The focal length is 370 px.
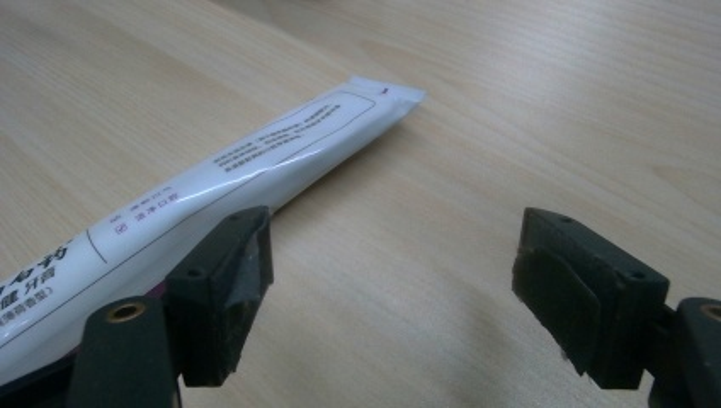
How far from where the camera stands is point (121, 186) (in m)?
0.155

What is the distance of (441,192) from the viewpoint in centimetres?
14.9

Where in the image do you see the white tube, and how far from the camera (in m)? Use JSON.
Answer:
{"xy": [255, 170], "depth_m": 0.124}

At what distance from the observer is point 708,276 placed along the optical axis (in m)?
0.128

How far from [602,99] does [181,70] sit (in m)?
0.210

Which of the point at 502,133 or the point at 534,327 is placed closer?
the point at 534,327

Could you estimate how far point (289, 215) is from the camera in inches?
5.76

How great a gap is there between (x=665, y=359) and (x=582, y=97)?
0.478 feet

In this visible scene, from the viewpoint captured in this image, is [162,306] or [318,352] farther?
[318,352]

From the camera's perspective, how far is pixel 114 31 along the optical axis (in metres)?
0.211

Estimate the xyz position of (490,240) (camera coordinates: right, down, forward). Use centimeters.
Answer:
(4.9, 1.4, 13.8)

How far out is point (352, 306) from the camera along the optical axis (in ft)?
0.417

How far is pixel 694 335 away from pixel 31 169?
0.225 m

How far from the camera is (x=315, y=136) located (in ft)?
0.447

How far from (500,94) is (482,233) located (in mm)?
77

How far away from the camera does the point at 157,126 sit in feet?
0.565

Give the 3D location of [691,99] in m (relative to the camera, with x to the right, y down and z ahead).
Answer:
(0.155, -0.049, 0.171)

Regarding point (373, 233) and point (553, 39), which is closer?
point (373, 233)
